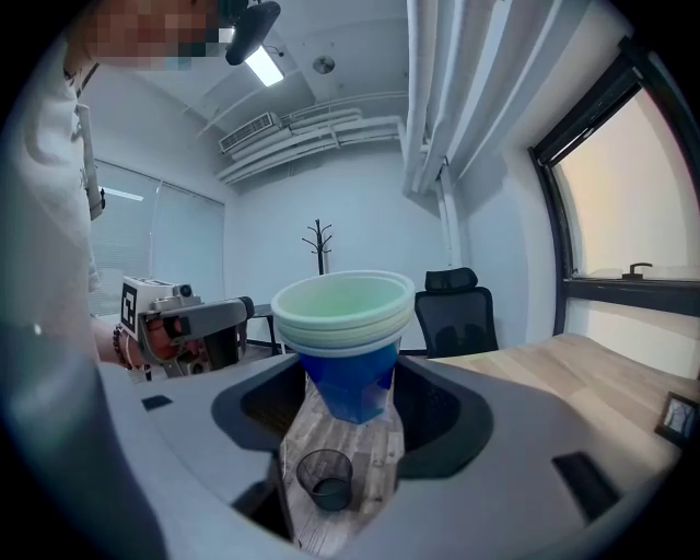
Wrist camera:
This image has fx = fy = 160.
How far does the camera sit from point 305,194? In metres, please.
Answer:
2.18m
Tell me the distance from the viewpoint to point 219,216. In metres, please.
Answer:
2.15m
Report the point-to-point distance between point 387,138 and point 418,282. In metres, please.
Answer:
1.81m
What's the distance to point 387,138 from the camera position? In metres, please.
Answer:
1.68m
Measure how much further back point 243,191 is relative to point 418,282. In metres, please.
Answer:
0.61m
At what distance from the camera does point 445,340 appear? In metres, please.
Answer:
0.82m
